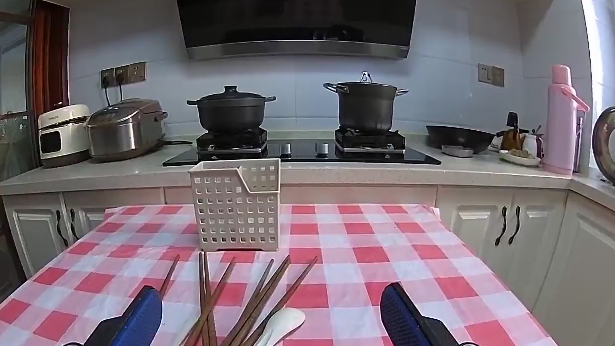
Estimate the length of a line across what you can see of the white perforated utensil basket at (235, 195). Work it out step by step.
Actual size ≈ 14.3 cm
Edge pixels: (194, 204), (279, 204)
Size in the image = 279 - 194 = 85 px
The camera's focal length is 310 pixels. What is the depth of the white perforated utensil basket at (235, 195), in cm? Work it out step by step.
Depth = focal length * actual size / size in the image = 310 * 14.3 / 85 = 52.2 cm
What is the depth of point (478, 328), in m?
0.29
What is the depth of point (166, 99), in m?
1.26
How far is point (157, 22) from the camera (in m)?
1.14
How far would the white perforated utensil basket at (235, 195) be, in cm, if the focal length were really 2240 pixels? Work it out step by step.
Depth = focal length * actual size / size in the image = 2240 * 14.3 / 85 = 376.8 cm
